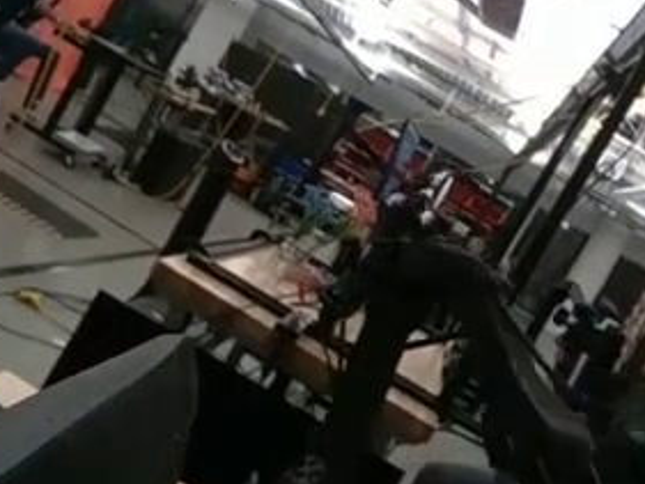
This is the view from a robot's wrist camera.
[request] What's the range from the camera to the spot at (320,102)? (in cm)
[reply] 531 cm
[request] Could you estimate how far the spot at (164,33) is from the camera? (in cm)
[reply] 551 cm
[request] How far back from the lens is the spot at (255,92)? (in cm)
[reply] 541 cm
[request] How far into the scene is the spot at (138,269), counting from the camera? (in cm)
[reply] 444 cm
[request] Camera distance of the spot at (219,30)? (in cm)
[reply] 548 cm
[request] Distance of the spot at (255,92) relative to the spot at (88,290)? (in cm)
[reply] 214 cm
